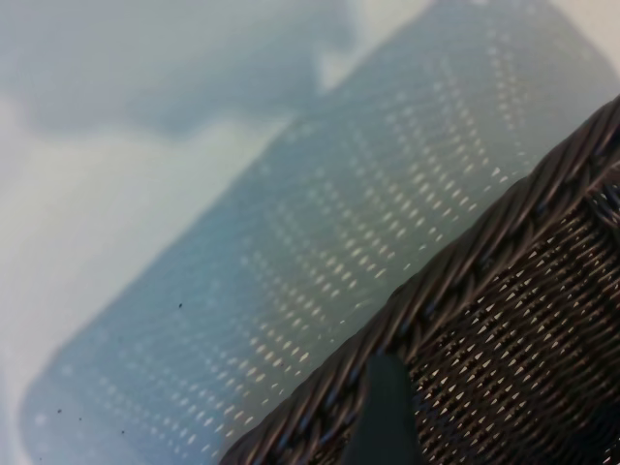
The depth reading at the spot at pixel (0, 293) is 22 cm.
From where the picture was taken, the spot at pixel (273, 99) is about 23 cm away.
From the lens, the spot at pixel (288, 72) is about 23 cm away.
